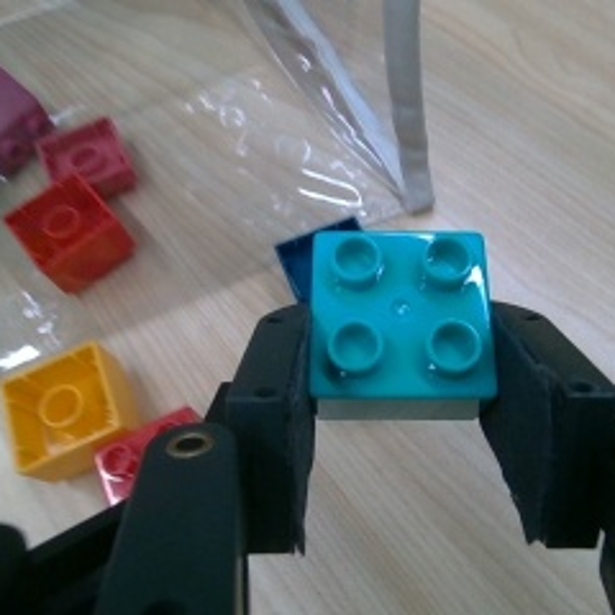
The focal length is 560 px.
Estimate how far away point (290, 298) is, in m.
0.205
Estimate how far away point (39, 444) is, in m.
0.169
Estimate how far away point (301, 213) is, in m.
0.220
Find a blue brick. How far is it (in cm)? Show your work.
Location: (401, 347)
Opposite edges: (313, 316), (488, 316)
Size in pixels = 488 − 313 = 175 px
True size ≈ 3.2 cm
Distance = focal length × true size ÷ size in pixels = 560 × 3.2 ÷ 175 = 10.2 cm
